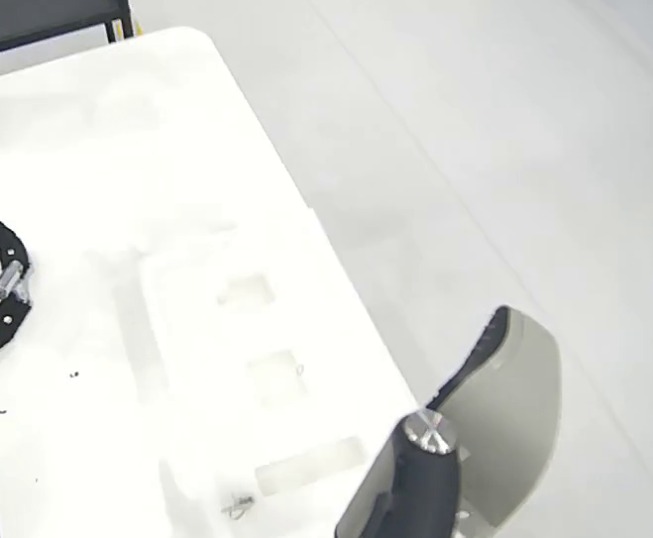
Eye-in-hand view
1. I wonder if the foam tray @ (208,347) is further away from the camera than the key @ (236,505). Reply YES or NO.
YES
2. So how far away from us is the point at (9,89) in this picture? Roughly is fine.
around 23 inches
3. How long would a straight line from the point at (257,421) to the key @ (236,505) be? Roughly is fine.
around 3 inches
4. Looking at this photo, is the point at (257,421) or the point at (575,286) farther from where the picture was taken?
the point at (575,286)
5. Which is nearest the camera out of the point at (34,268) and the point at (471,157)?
the point at (34,268)
